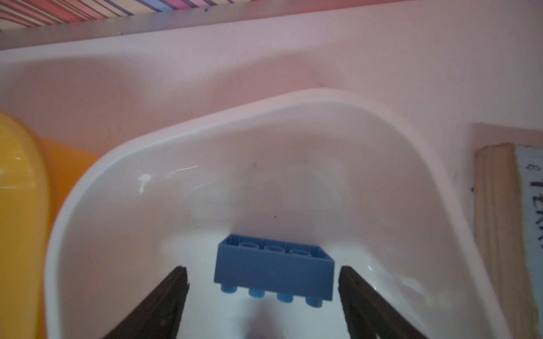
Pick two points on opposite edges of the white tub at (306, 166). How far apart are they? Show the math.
Physical span ≈ 16.0 cm
Edges: (58, 214), (462, 214)
Span in pixels = 462 - 58 = 404 px
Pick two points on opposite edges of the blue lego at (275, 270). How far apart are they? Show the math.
Physical span ≈ 6.3 cm
Edges: (216, 262), (333, 279)
Span in pixels = √((333 - 216)² + (279 - 262)²) = 118 px
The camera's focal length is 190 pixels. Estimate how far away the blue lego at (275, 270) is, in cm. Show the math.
Depth = focal length · physical span / span in pixels = 190 · 6.3 / 118 = 10.1 cm
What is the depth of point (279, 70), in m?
0.151
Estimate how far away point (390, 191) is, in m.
0.097
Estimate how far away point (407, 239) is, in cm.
9.5
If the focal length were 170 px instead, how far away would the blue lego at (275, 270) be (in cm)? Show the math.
Depth = focal length · physical span / span in pixels = 170 · 6.3 / 118 = 9.1 cm
